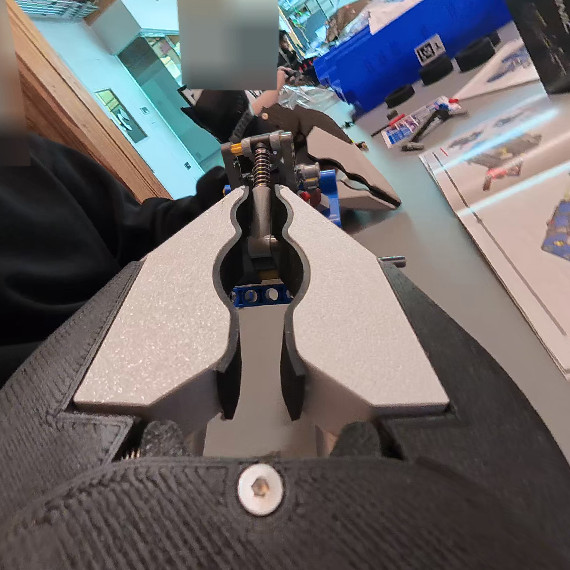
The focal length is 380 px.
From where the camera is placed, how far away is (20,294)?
0.323 metres

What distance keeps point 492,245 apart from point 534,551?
0.182 m

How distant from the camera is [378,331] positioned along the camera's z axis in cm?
8.0

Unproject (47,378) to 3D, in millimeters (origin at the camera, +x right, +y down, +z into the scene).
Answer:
(-42, 16, 68)

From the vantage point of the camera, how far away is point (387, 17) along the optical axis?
27.01 inches

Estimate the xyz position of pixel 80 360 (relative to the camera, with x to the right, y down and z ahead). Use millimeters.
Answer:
(-38, 13, 71)

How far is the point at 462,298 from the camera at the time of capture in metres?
0.205

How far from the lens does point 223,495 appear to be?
0.177 ft

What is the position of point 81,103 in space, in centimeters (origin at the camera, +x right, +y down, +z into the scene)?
(-56.7, -51.1, 96.1)

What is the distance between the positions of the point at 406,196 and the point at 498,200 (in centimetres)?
10.1

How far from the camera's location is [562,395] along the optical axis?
14.8 cm

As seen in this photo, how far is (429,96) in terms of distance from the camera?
497 millimetres

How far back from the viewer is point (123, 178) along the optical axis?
99.6 cm

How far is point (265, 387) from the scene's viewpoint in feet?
0.792

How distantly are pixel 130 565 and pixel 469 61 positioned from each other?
593mm

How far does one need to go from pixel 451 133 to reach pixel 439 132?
0.022 metres
